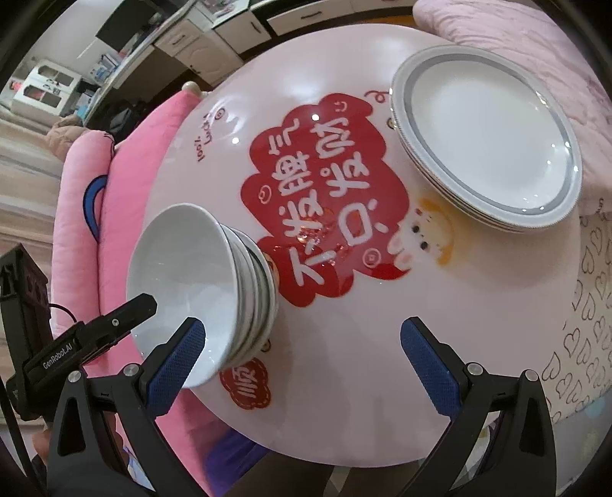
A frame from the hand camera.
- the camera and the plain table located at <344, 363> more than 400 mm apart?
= No.
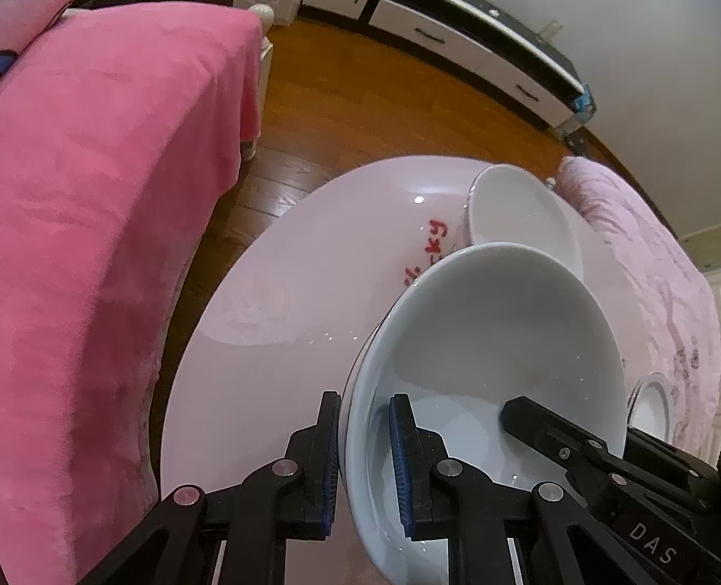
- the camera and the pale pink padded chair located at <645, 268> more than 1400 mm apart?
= No.
